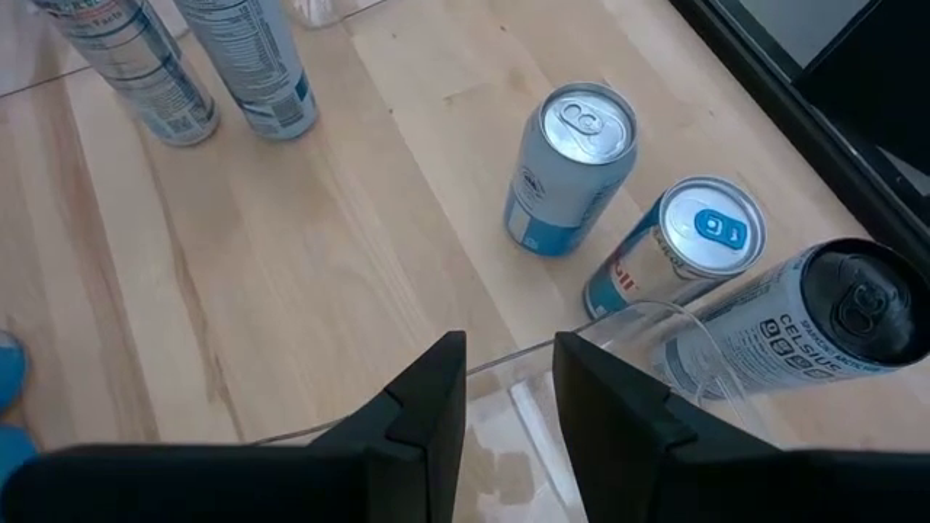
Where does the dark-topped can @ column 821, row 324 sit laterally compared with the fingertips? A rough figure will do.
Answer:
130 mm to the right.
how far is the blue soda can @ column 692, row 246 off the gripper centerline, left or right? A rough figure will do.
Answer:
94 mm to the right.
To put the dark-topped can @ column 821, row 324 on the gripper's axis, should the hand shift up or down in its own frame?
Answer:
Down.
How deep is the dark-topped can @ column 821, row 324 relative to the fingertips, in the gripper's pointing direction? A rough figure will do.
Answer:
Around 69 mm.
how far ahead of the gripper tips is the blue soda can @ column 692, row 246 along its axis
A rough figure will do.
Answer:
Around 112 mm.
